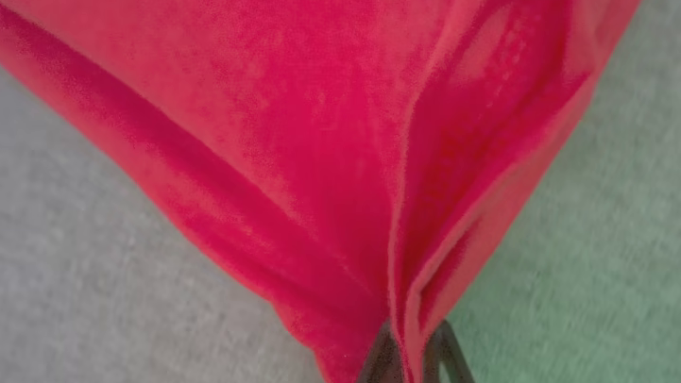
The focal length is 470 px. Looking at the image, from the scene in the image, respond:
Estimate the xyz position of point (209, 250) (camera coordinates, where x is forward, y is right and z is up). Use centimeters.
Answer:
(10.5, -2.8, -1.3)

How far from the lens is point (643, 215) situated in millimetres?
90

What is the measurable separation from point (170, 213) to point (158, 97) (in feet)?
0.082

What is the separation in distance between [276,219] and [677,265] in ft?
0.281

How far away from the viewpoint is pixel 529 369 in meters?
0.092

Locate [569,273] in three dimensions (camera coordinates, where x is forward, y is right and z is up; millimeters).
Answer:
(92, 48, -17)

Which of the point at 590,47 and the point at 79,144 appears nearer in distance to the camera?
the point at 590,47

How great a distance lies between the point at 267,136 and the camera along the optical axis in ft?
0.332

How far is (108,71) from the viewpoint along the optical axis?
11.1 centimetres

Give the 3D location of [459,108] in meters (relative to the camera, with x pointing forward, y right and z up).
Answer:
(0.089, 0.023, 0.016)

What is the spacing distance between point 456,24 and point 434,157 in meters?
0.025

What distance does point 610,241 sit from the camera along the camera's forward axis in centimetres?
9.0

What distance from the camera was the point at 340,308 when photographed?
3.90 inches

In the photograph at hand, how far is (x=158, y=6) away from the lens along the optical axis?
0.348 feet

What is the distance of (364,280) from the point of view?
0.318 feet

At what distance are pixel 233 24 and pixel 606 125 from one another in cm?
8.0

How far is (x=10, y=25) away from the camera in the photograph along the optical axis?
0.119m

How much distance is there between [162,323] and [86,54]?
62mm

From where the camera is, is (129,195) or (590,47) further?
(129,195)

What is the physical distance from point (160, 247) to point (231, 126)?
34 mm
